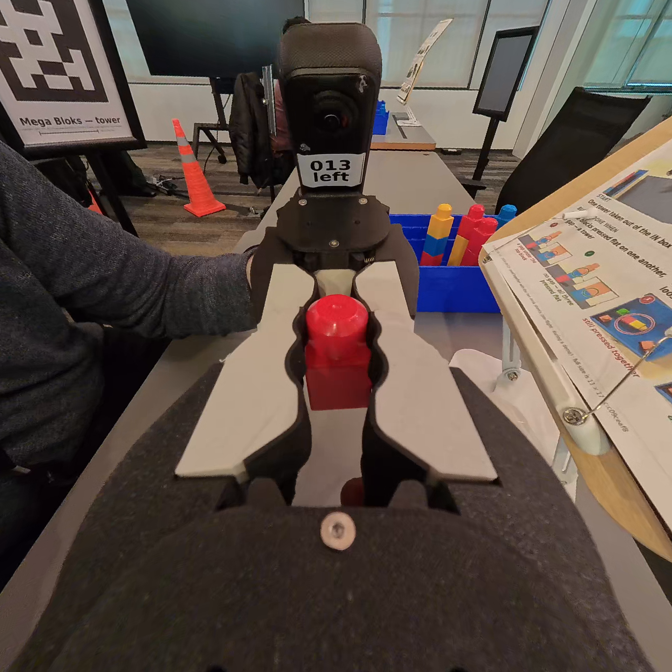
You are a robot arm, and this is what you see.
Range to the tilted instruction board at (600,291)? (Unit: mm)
It's roughly 217 millimetres from the lens.

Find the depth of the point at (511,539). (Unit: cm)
Approximately 5.2 centimetres.

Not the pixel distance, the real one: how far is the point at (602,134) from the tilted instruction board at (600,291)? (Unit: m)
Roughly 1.156 metres.

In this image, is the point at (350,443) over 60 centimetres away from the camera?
no

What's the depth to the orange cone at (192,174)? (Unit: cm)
247.6 centimetres or so.

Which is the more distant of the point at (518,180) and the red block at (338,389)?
The point at (518,180) is deeper.

